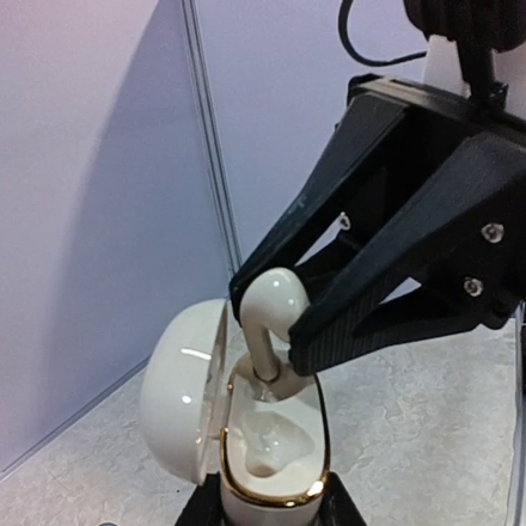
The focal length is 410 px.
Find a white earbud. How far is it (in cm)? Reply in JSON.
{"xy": [269, 312], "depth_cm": 9.3}
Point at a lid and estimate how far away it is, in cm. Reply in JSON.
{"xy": [179, 395], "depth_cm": 7.7}
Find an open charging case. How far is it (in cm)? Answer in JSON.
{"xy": [269, 472], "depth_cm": 7.3}
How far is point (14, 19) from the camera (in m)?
0.516
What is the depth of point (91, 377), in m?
0.748
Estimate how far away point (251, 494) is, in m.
0.068
